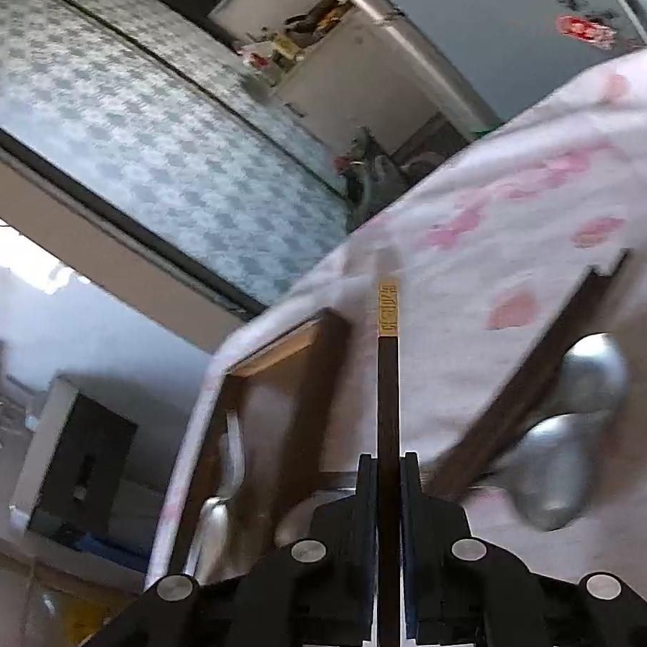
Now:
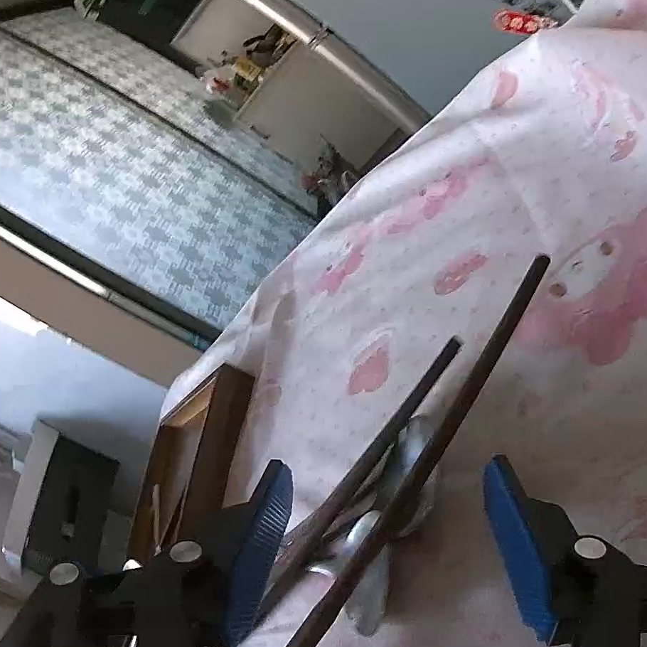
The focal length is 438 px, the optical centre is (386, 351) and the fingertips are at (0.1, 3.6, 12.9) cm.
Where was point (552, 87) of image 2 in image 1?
out of view
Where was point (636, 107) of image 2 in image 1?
out of view
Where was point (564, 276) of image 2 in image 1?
out of view
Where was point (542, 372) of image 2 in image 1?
out of view
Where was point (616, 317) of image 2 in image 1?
out of view
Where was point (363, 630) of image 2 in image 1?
[550, 526]
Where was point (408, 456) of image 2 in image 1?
[605, 367]
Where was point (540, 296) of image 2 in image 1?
out of view
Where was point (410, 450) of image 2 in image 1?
[606, 361]
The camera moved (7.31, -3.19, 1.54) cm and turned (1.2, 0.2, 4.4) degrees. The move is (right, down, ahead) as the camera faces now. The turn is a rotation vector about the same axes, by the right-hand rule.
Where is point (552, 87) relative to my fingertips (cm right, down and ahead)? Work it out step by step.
Same point in image 1: out of view, so can't triangulate
Depth ≈ 18.3 cm
Right of the camera ≈ 8.5 cm
Down from the camera ≈ -13.5 cm
From the fingertips = (right, down, depth) - fingertips = (8.5, -13.5, 18.3) - (0.1, 3.6, 12.9) = (8.4, -17.1, 5.4) cm
Is that point where the fingertips would close? no
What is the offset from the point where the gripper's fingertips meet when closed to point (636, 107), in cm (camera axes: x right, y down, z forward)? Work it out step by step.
Same point in image 1: out of view, so can't triangulate
Depth ≈ 12.2 cm
Right of the camera ≈ 9.1 cm
Down from the camera ≈ -8.9 cm
From the fingertips = (right, down, depth) - fingertips = (9.1, -8.9, 12.2) - (0.1, 3.6, 12.9) = (9.0, -12.5, -0.7) cm
Is that point where the fingertips would close? no
